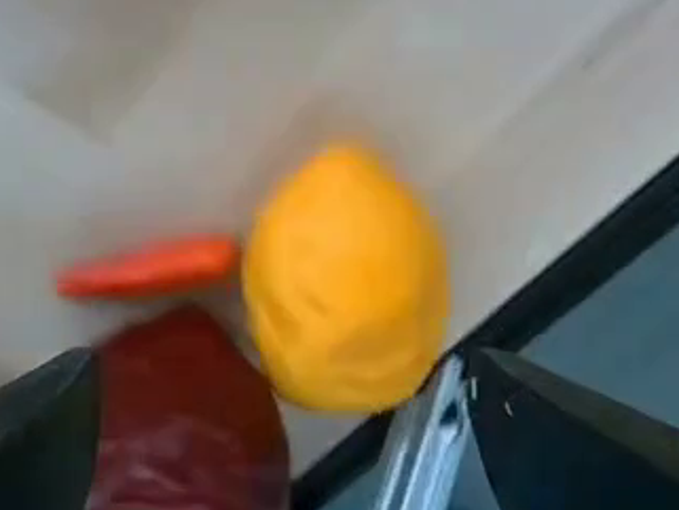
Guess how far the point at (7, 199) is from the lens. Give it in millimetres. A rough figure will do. 186
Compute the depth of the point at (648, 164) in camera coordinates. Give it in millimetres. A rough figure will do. 224
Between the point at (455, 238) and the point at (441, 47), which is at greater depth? point at (455, 238)
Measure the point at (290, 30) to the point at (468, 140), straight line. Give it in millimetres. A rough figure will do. 63
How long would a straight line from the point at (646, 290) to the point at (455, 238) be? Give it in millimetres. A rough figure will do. 80
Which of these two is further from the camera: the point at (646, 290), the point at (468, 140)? point at (646, 290)
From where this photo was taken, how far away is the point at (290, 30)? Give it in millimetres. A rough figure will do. 177
